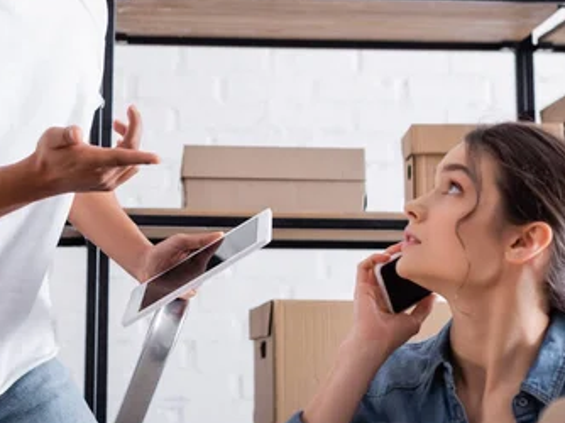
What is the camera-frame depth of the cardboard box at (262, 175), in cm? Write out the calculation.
Edges: (180, 178), (365, 181)
Physical size parallel to the image plane ≈ 34.6 cm
Size in pixels = √((365 - 180)² + (181 - 178)²) = 185 px
Focal length ≈ 1300 px
Distance from the camera = focal length · physical size / size in pixels = 1300 · 34.6 / 185 = 243.1 cm
